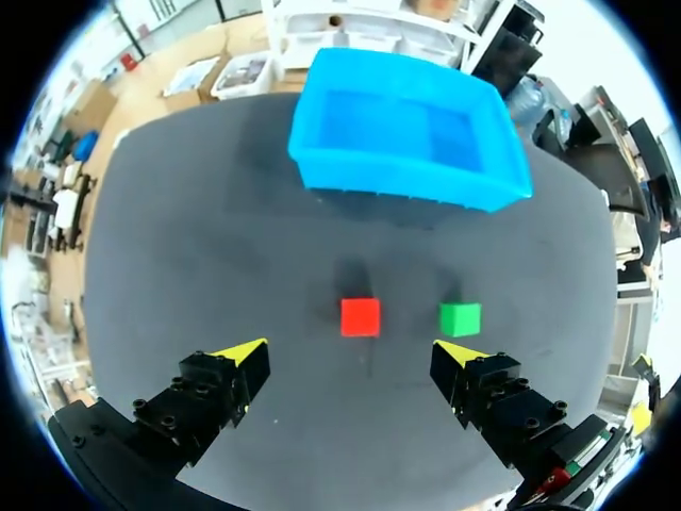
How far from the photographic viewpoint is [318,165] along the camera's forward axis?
16.9 centimetres

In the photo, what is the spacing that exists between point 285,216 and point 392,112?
0.19 metres

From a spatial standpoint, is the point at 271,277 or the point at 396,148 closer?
the point at 271,277

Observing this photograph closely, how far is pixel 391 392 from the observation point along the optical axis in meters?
0.20

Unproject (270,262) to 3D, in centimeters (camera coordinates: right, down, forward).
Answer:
(-7.5, 0.2, 20.4)

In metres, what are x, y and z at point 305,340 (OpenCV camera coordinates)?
(-0.041, 0.074, 0.198)

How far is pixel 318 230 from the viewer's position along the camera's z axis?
21.1cm

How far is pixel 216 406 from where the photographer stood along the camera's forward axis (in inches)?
2.00

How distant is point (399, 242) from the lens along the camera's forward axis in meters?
0.22

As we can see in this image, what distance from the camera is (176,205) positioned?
0.655 feet

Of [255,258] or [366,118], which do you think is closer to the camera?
[255,258]

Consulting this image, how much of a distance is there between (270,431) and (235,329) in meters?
0.12

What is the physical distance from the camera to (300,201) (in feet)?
0.70

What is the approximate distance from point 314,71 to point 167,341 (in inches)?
12.85

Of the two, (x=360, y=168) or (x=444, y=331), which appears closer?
(x=360, y=168)

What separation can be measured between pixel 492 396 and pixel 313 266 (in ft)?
0.59

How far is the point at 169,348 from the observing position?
0.18 metres

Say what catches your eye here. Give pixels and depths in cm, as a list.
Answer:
- red cube [361, 315]: 17.7 cm
- blue box [404, 132]: 23.3 cm
- green cube [460, 317]: 18.3 cm
